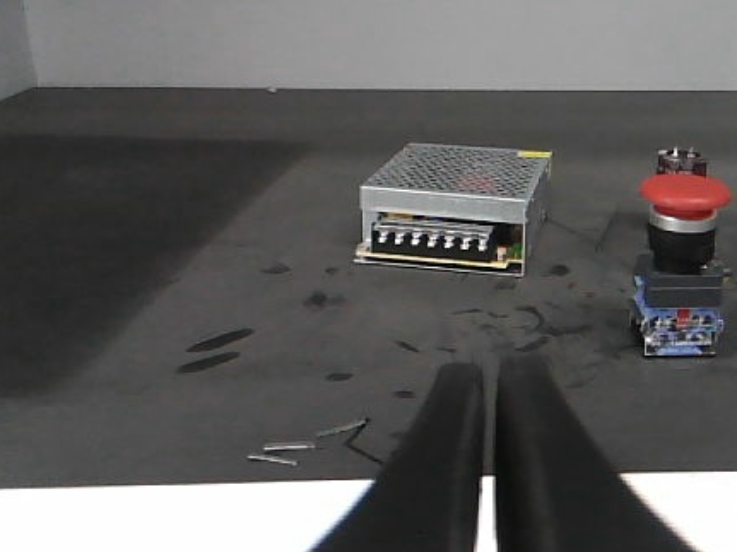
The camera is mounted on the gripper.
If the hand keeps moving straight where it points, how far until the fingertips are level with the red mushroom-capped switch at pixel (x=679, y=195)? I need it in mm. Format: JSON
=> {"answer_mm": 229}
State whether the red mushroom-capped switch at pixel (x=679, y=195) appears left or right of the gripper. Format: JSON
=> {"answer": "right"}
